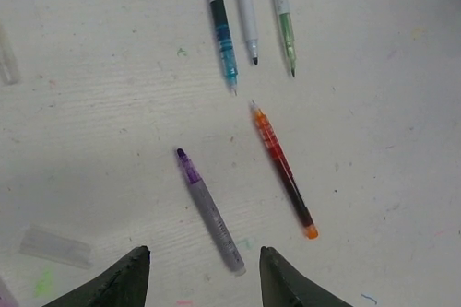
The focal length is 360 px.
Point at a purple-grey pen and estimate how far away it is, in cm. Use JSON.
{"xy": [198, 191], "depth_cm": 25.7}
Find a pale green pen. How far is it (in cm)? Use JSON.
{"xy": [289, 32], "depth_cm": 26.6}
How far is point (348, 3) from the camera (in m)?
0.293
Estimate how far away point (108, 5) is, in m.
0.222
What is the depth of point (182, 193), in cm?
25.5
